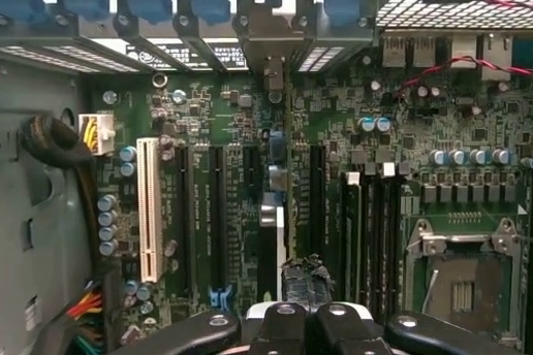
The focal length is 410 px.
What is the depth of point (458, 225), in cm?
25.8
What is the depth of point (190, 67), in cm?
23.1
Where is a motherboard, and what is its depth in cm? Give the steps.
Position in the image: (233, 179)
Opposite edges: (98, 187), (529, 193)
Size in the image = sqrt((529 - 98)^2 + (193 - 187)^2) = 431 px
Actual size: about 27.2 cm
Depth = focal length * actual size / size in the image = 410 * 27.2 / 431 = 25.9 cm
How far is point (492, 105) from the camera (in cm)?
25.3
